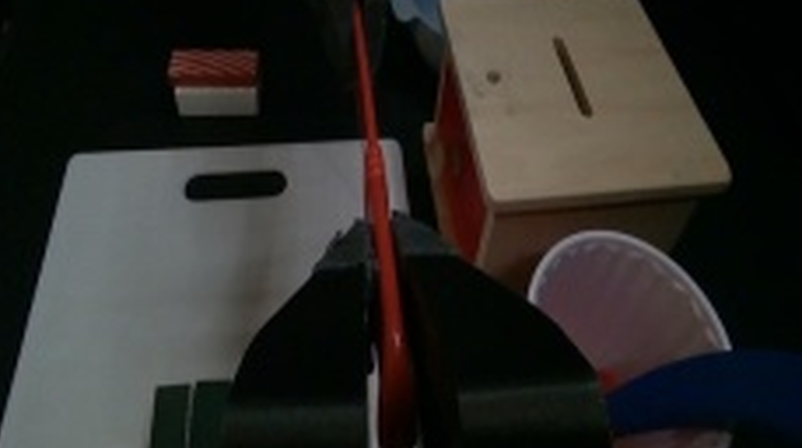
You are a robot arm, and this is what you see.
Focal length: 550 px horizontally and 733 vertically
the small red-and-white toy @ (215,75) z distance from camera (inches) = 18
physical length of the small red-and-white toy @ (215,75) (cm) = 7
